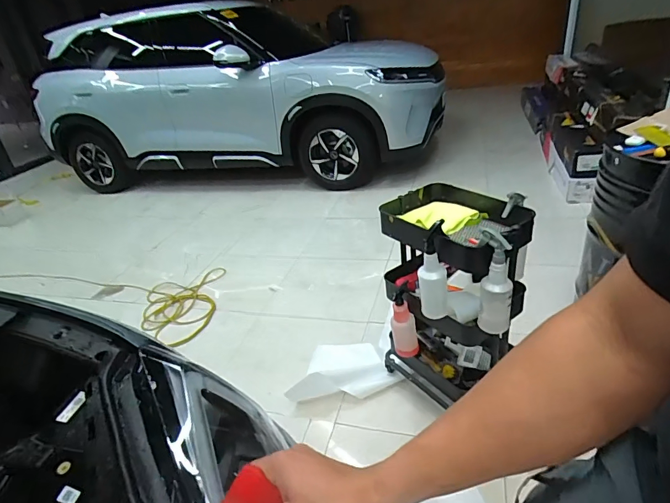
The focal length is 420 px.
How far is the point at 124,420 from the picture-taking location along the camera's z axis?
1.636 ft

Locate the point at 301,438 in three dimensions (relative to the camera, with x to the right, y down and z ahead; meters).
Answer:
(-0.118, 0.666, 1.487)

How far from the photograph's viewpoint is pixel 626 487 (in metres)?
0.423

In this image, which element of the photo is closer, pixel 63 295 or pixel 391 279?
pixel 391 279

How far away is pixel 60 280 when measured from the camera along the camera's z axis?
2.480 meters

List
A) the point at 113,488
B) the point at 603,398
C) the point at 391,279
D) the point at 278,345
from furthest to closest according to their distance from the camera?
the point at 278,345 → the point at 391,279 → the point at 113,488 → the point at 603,398

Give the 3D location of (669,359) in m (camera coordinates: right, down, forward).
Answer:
(0.223, 0.072, 0.278)

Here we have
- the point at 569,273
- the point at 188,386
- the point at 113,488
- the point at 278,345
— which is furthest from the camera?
the point at 569,273

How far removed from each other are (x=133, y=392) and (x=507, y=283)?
0.922 metres

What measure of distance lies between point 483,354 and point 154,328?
1.634 m

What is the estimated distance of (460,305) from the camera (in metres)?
1.337

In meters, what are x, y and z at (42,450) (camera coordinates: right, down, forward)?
(-0.348, 0.237, 0.496)

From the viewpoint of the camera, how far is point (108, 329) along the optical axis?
0.629m

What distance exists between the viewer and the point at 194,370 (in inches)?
23.57

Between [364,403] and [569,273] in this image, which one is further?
[569,273]

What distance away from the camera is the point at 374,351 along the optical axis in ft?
6.067

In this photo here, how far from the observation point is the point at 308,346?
1.945 m

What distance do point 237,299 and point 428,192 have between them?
1239 mm

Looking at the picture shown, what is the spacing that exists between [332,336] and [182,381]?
4.748 feet

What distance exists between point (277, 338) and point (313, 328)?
0.665ft

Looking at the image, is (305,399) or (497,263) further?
(305,399)

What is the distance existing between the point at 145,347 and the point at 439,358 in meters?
1.275

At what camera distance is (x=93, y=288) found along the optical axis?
2.457 metres
